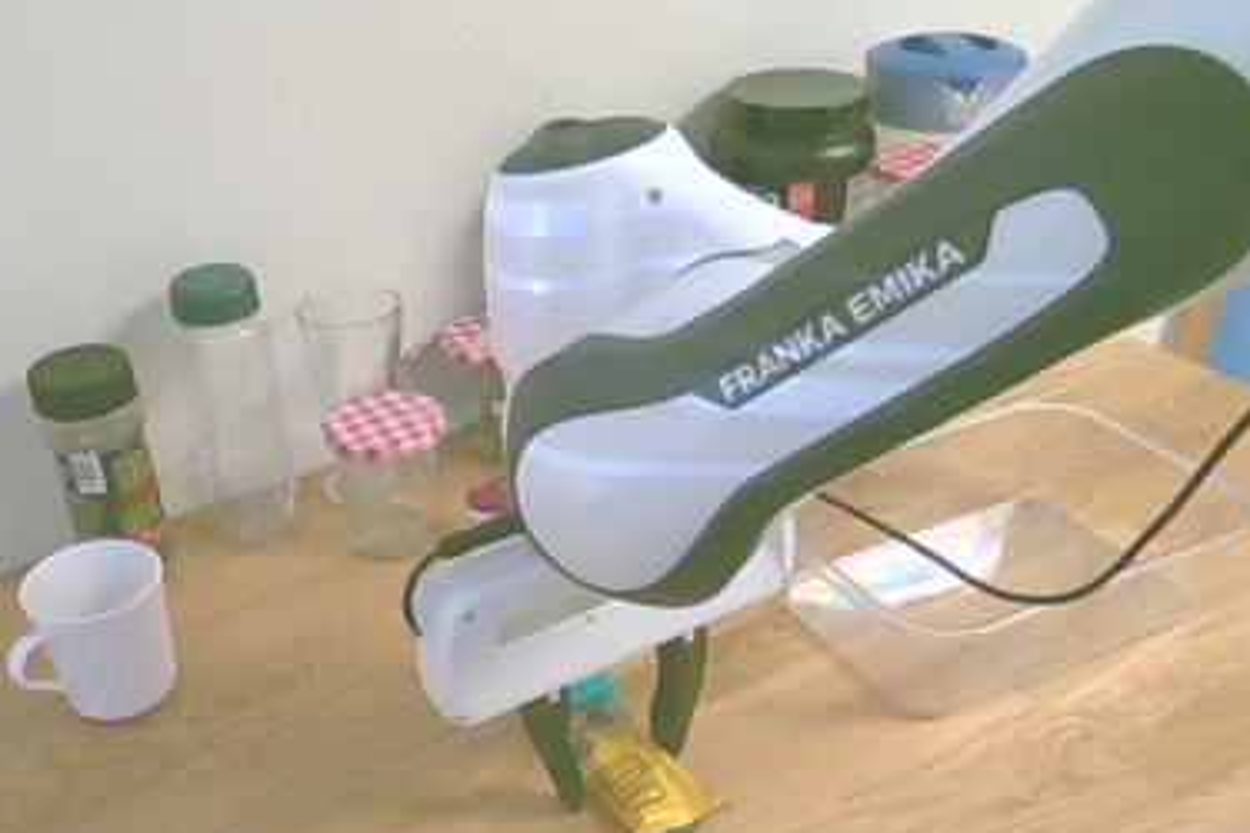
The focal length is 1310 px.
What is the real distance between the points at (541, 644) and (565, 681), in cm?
3.7
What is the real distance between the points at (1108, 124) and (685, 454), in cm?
14.5
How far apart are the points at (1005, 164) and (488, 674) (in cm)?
34.3
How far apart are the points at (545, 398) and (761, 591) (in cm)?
27.0
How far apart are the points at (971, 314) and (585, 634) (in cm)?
30.8
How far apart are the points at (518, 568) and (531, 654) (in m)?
0.047
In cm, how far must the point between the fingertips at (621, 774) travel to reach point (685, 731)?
4.3
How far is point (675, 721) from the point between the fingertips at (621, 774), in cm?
4.3
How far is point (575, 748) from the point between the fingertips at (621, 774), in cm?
5.7
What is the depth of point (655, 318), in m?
0.444
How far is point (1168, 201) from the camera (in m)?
0.302
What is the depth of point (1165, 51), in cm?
29.9
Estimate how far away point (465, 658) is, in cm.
59.4
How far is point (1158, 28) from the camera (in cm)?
30.2
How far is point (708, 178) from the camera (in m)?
0.491
